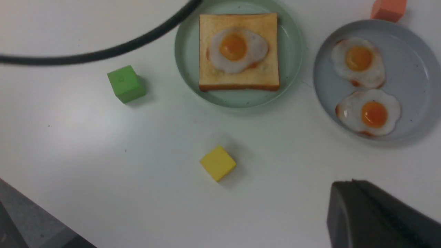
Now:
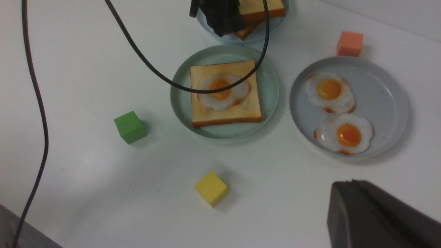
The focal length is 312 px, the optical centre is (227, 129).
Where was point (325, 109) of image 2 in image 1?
[351, 81]
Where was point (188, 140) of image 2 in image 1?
[193, 104]
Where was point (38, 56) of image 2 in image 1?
out of view
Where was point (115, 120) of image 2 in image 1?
[108, 74]
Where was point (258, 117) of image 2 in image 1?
[275, 85]
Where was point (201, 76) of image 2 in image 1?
[212, 28]
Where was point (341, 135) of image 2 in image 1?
[366, 113]
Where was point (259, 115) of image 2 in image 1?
[276, 83]
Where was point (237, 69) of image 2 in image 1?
[255, 24]
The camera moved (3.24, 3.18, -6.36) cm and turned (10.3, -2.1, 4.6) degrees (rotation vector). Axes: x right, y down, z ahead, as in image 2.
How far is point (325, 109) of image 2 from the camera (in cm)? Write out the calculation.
Match in image 1: (351, 81)
Lens distortion: small
With the camera's turn undone = (351, 81) rotated by (-10.3, 2.1, -4.6) degrees = (361, 127)
Shift in x = 361 - 325 = 36 px
Pixels from centre = 361 - 227 = 134 px
Depth = (focal length · move right - pixels from centre · move ahead) / shift = (312 · 3.24 - 134 · (-6.36)) / 36 = (1010.88 - (-852.24)) / 36 = 1863.12 / 36 = 51.8 cm
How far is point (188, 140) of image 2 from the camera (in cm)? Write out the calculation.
Match in image 1: (193, 104)
Lens distortion: small
With the camera's turn undone = (193, 104) rotated by (-10.3, 2.1, -4.6) degrees = (205, 163)
Shift in y = 163 - 140 = 23 px
Pixels from centre = 163 - 129 = 34 px
Depth = (focal length · move down - pixels from centre · move ahead) / shift = (312 · 3.18 - 34 · (-6.36)) / 23 = (992.16 - (-216.24)) / 23 = 1208.4 / 23 = 52.5 cm
